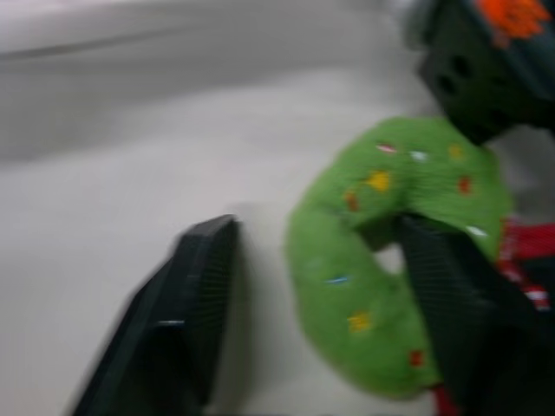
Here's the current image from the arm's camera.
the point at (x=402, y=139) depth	10.4cm
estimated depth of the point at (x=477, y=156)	10.3cm
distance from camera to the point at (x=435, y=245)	8.2cm
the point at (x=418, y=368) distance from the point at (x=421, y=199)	4.7cm
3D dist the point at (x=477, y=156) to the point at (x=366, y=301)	5.7cm
